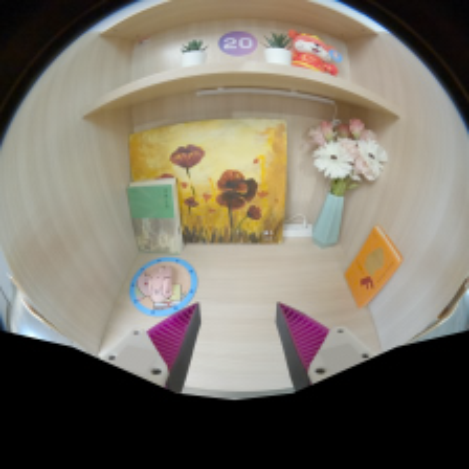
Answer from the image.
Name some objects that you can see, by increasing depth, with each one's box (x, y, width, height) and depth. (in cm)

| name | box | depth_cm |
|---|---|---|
| orange book | [345, 226, 57, 82] | 34.2 |
| pink and white flower bouquet | [308, 119, 79, 78] | 35.8 |
| round blue coaster | [130, 258, 69, 58] | 46.1 |
| yellow flower painting | [130, 119, 157, 124] | 51.2 |
| green book | [128, 178, 54, 75] | 52.1 |
| light blue vase | [312, 193, 31, 54] | 53.3 |
| white power strip | [283, 224, 29, 13] | 63.3 |

